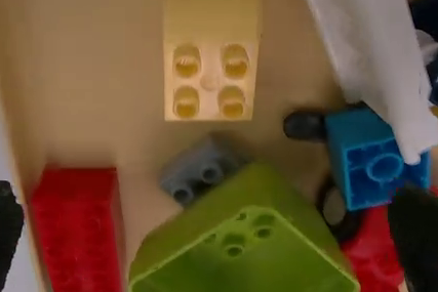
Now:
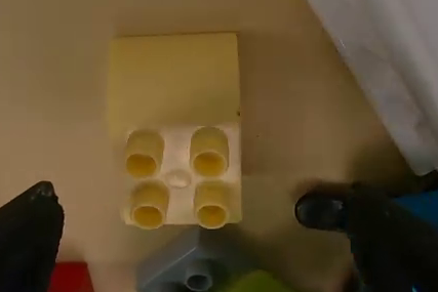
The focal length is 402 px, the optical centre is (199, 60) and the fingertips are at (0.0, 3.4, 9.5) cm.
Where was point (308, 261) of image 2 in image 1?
[288, 169]
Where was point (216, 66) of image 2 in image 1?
[244, 1]
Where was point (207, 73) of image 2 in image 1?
[237, 6]
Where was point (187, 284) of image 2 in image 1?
[201, 176]
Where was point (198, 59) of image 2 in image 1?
out of view
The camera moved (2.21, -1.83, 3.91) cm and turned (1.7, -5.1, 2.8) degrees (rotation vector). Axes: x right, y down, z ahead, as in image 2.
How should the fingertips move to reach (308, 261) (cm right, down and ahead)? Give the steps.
Match in image 1: (288, 169)
Lens distortion: small
Corrected for the turn = (288, 169) rotated by (-1.7, 5.1, -2.8) degrees = (333, 179)
Disparity in y = 179 - 261 = -82 px
Pixels from centre = 179 - 60 = 119 px
Depth = (focal length * move down - pixels from centre * move ahead) / disparity = (402 * (-1.83) - 119 * 3.91) / (-82) = (-735.66 - 465.29) / (-82) = -1200.95 / (-82) = 14.6 cm
Right of the camera = (x - centre x) * depth / focal length = (308 - 199) * 14.6 / 402 = 4.0 cm
Down from the camera = (y - centre y) * depth / focal length = (261 - 60) * 14.6 / 402 = 7.3 cm
Offset = (right, down, depth) - fingertips = (4.0, 7.3, 14.6) - (0.0, 3.4, 9.5) = (4.0, 3.9, 5.1) cm
Would the fingertips close on that exact spot? no
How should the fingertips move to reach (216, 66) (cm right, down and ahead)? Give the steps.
Match in image 1: (244, 1)
Lens distortion: small
Corrected for the turn = (244, 1) rotated by (-1.7, 5.1, -2.8) degrees = (278, 9)
Disparity in x = 278 - 216 = 62 px
Pixels from centre = 278 - 199 = 79 px
Depth = (focal length * move right - pixels from centre * move ahead) / disparity = (402 * 2.21 - 79 * 3.91) / 62 = (888.42 - 308.89) / 62 = 579.53 / 62 = 9.3 cm
Right of the camera = (x - centre x) * depth / focal length = (216 - 199) * 9.3 / 402 = 0.4 cm
Down from the camera = (y - centre y) * depth / focal length = (66 - 60) * 9.3 / 402 = 0.1 cm
Offset = (right, down, depth) - fingertips = (0.4, 0.1, 9.3) - (0.0, 3.4, 9.5) = (0.4, -3.3, -0.2) cm
Would the fingertips close on that exact spot? no
